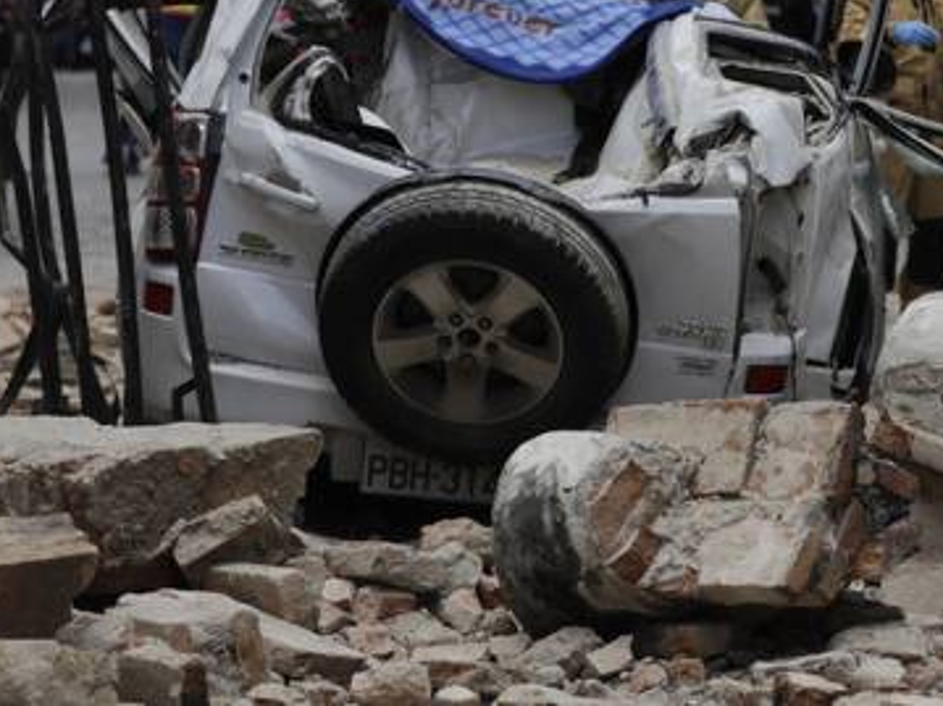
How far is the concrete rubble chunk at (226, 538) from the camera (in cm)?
725.0
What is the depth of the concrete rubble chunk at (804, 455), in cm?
712.5
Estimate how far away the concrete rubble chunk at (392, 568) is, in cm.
761.7
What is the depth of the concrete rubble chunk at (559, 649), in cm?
696.1
